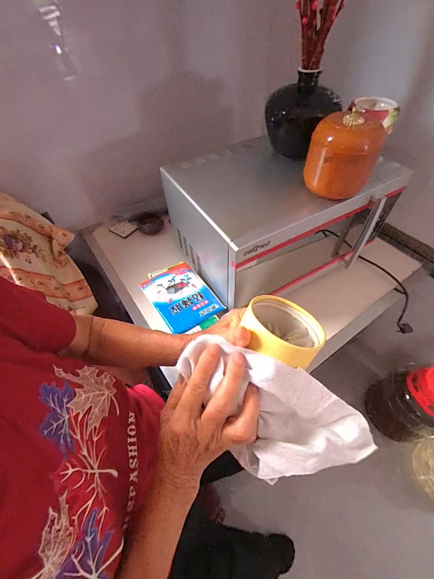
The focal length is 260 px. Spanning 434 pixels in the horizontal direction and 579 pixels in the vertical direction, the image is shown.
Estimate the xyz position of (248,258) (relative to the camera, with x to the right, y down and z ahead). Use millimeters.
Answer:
(61, -61, 512)

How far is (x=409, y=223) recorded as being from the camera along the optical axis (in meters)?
0.837

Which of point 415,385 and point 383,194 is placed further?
point 415,385

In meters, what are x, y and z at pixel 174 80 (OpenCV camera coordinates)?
(-0.146, -0.714, 0.894)

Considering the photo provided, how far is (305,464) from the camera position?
0.251 m

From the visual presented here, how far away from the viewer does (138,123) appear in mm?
1113

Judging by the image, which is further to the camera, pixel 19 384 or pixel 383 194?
pixel 383 194

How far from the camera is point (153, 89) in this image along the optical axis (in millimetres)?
959

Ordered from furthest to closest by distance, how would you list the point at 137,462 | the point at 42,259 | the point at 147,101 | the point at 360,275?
1. the point at 147,101
2. the point at 360,275
3. the point at 42,259
4. the point at 137,462

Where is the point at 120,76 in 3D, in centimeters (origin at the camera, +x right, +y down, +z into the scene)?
(-39.0, -86.2, 105.5)

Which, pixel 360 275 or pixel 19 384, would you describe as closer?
pixel 19 384

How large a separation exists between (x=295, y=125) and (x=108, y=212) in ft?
2.268

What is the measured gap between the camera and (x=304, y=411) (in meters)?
0.271

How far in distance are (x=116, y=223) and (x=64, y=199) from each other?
0.712 feet

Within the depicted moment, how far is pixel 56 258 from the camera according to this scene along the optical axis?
2.464 feet

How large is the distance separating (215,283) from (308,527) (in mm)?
975

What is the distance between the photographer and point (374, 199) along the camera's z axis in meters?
0.603

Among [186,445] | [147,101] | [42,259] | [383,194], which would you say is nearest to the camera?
[186,445]

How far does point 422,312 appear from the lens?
92.8 centimetres

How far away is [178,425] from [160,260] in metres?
0.733

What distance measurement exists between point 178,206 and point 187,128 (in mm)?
575

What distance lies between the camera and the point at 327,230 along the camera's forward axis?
0.890 m

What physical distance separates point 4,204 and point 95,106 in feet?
2.420
